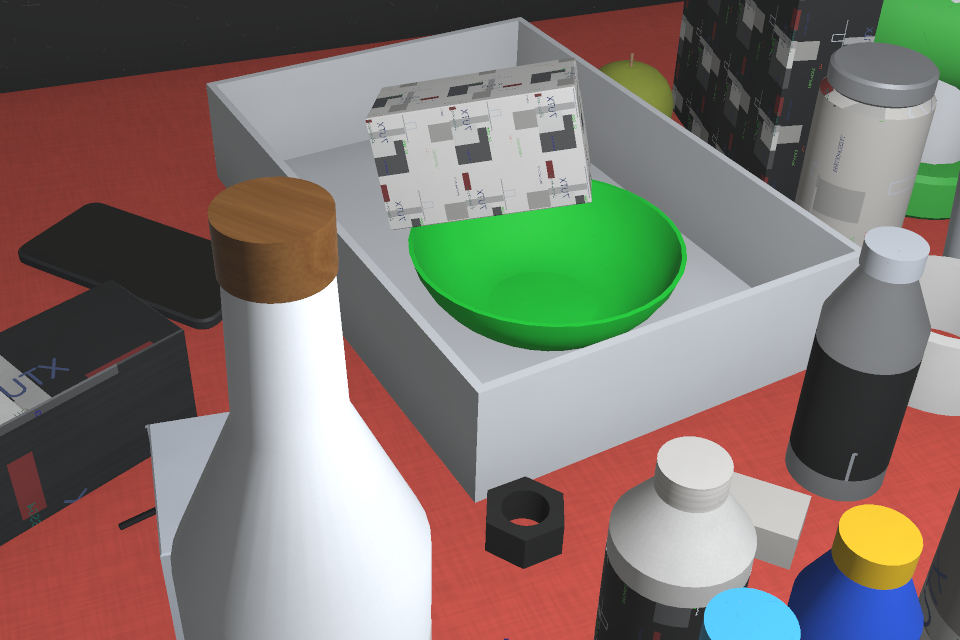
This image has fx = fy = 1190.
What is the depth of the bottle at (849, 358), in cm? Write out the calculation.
Actual span ≈ 5.1 cm
Endpoints: (812, 347), (915, 378)
Span in the image = √((915 − 812)² + (378 − 347)²) = 108 px
Depth = focal length × actual span / span in the image = 1190 × 5.1 / 108 = 56.2 cm
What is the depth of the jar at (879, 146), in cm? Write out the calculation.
Actual span ≈ 6.8 cm
Endpoints: (811, 127), (920, 158)
Span in the image = √((920 − 811)² + (158 − 127)²) = 113 px
Depth = focal length × actual span / span in the image = 1190 × 6.8 / 113 = 71.6 cm
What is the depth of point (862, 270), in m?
0.574
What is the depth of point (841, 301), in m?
0.582
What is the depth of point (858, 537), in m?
0.434
